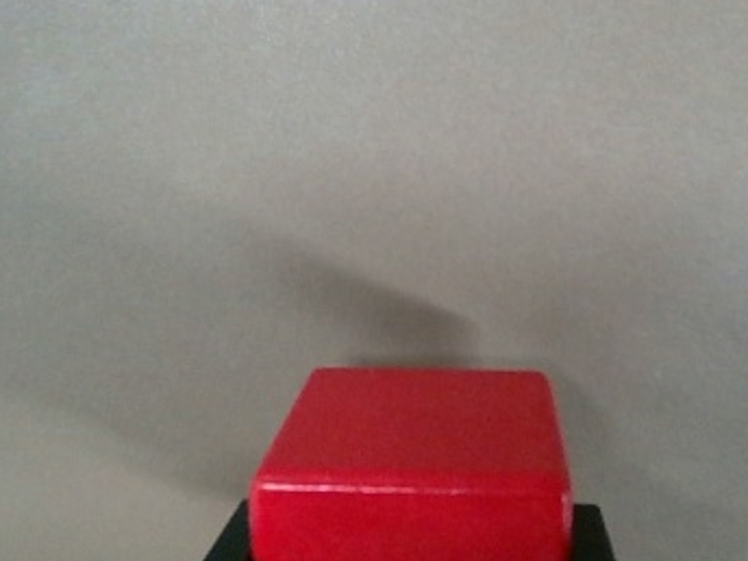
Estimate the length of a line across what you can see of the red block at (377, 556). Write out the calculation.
Actual size ≈ 5.0 cm
Edge pixels: (248, 554), (567, 559)
Apparent size = √((567 - 248)² + (559 - 554)²) = 319 px
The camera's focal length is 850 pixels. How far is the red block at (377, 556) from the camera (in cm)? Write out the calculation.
Distance from the camera = focal length · actual size / apparent size = 850 · 5.0 / 319 = 13.3 cm
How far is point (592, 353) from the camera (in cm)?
19.7
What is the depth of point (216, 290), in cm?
19.4
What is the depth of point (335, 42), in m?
0.18
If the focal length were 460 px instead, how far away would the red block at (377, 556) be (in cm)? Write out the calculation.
Distance from the camera = focal length · actual size / apparent size = 460 · 5.0 / 319 = 7.2 cm
